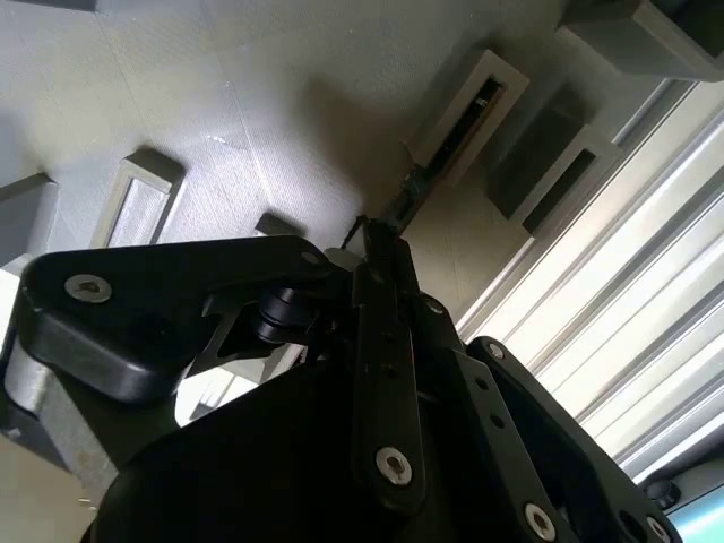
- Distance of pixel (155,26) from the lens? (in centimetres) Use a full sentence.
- The range from the camera to pixel (155,26) is 13.4 centimetres.
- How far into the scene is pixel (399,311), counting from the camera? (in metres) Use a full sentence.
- In this image, the depth of pixel (399,311) is roughly 0.112 metres.
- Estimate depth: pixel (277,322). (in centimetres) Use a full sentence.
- The camera is separated from pixel (277,322) by 10.6 centimetres.
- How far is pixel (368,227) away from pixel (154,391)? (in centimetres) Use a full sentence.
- A string stretched from pixel (368,227) to pixel (154,391) would measure 9.5 centimetres.
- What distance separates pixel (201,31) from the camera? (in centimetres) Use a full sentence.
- Measured from the camera, pixel (201,31) is 13.4 centimetres away.
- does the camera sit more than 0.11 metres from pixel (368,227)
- yes
